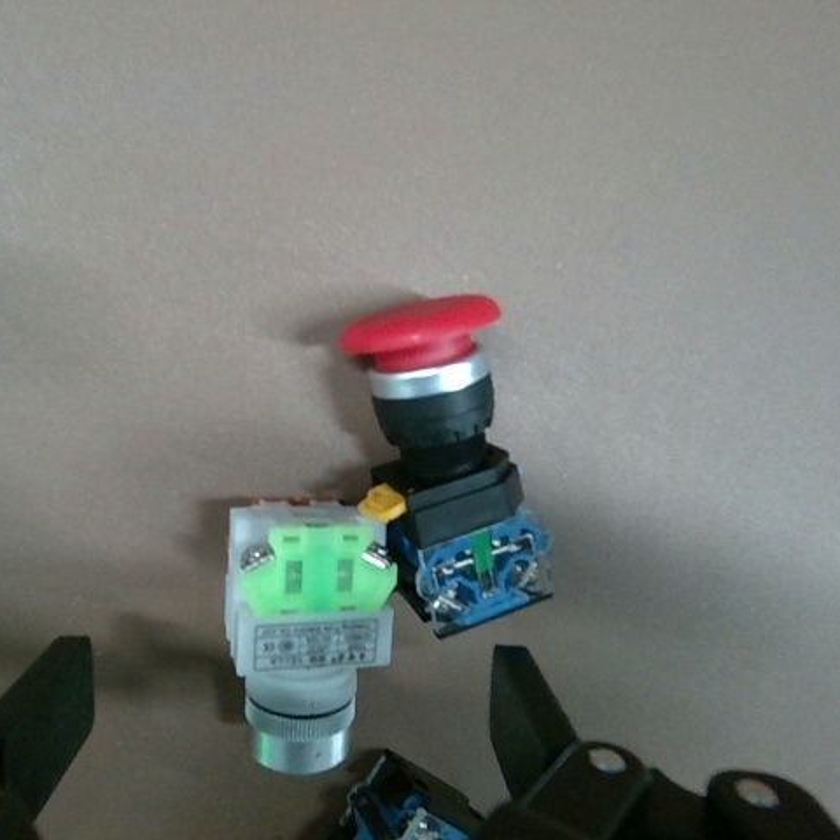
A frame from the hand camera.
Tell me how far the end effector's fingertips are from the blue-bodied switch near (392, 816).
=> 48 mm
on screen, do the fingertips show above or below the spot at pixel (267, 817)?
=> above
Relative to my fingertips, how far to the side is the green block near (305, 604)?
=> right: 3 mm
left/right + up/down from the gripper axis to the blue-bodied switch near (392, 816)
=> right: 25 mm, down: 41 mm
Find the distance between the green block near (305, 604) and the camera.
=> 152 mm
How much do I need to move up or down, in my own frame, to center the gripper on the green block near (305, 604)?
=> up: 24 mm
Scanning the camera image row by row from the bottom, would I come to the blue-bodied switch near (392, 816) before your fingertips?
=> yes
